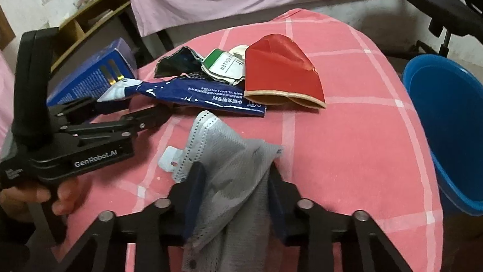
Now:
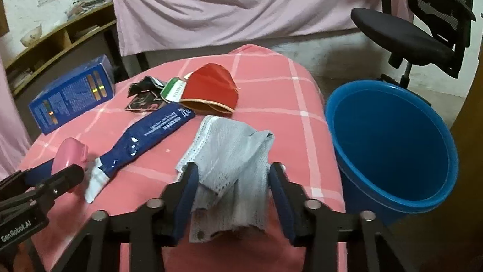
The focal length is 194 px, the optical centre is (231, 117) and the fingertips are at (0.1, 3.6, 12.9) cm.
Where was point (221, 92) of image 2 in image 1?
[299, 76]
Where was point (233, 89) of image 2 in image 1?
[311, 70]
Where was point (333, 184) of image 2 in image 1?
[438, 200]
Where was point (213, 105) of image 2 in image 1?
[296, 98]
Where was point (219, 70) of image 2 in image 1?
[286, 43]
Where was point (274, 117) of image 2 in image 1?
[368, 110]
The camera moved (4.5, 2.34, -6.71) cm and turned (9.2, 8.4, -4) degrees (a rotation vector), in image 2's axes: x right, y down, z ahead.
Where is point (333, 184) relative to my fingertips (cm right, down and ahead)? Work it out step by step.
In image 1: (438, 200)
Lens distortion: too large to triangulate
Depth ≈ 13.9 cm
Right of the camera ≈ 8.6 cm
Down from the camera ≈ 5.6 cm
From the fingertips = (right, down, depth) - fingertips = (8.6, 5.6, 13.9) - (0.1, 3.6, 12.9) = (8.5, 2.0, 1.0) cm
Would closing now pinch that exact spot? no
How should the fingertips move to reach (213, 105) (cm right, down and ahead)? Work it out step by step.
In image 1: (296, 98)
Lens distortion: small
With the camera's turn undone = (296, 98) rotated by (-9.2, -8.4, 4) degrees = (266, 133)
Disparity in x = 266 - 213 = 53 px
Pixels from centre = 266 - 231 = 35 px
Depth = (focal length * move right - pixels from centre * move ahead) / disparity = (194 * 4.5 - 35 * (-6.71)) / 53 = (873 - (-234.85)) / 53 = 1107.85 / 53 = 20.9 cm
Right of the camera = (x - centre x) * depth / focal length = (213 - 231) * 20.9 / 194 = -1.9 cm
Down from the camera = (y - centre y) * depth / focal length = (105 - 117) * 20.9 / 194 = -1.3 cm
From the fingertips = (right, down, depth) - fingertips = (-1.9, -1.3, 20.9) - (0.1, 3.6, 12.9) = (-2.0, -4.9, 8.0) cm
Would closing now pinch that exact spot? no
